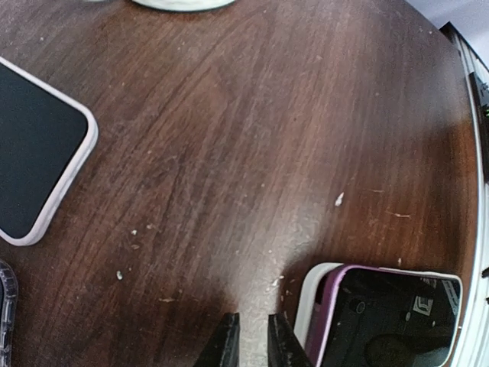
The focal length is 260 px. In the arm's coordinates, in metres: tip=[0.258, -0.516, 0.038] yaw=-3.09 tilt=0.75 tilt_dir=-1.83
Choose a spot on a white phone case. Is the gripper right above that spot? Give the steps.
White phone case: pixel (55, 198)
Going straight down, the gripper lands at: (240, 313)
Gap right in the picture ≈ -0.091 m
Gap up in the picture ≈ 0.048 m
Picture right, in the arm's axes = (cos(yaw), sin(yaw)) = (cos(-3.09), sin(-3.09)) = (-0.999, -0.052)
Picture up, in the arm's axes = (-sin(yaw), cos(yaw)) = (0.052, -0.999)
Move = gap right · picture right + gap up · picture up = -0.091 · (-0.999, -0.052) + 0.048 · (0.052, -0.999) = (0.093, -0.043) m
Target = tip + move = (0.258, -0.516) + (0.093, -0.043) = (0.351, -0.559) m
Distance to move = √(0.093² + (-0.043)²) = 0.102 m
Lined up (within 0.02 m)? 0.102 ≥ 0.02, so no
